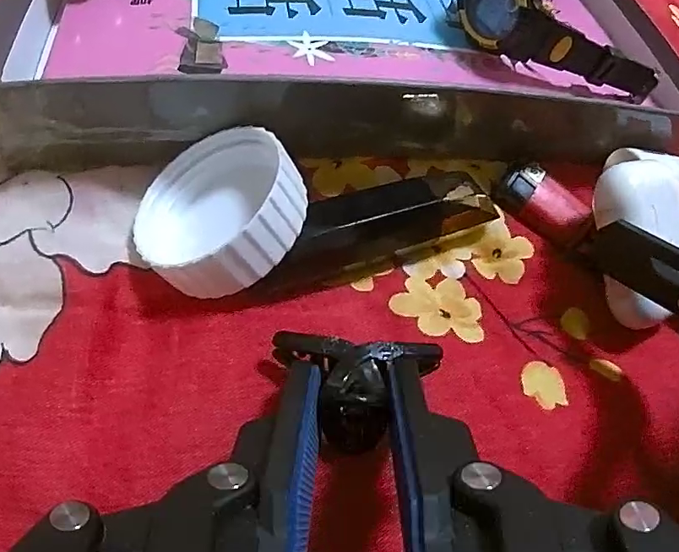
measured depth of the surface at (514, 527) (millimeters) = 65
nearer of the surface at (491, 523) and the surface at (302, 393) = surface at (491, 523)
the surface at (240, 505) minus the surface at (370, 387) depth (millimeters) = -43
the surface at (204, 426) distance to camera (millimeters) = 125
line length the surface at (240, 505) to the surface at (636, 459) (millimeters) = 133
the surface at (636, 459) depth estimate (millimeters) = 143
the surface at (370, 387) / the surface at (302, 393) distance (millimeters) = 19
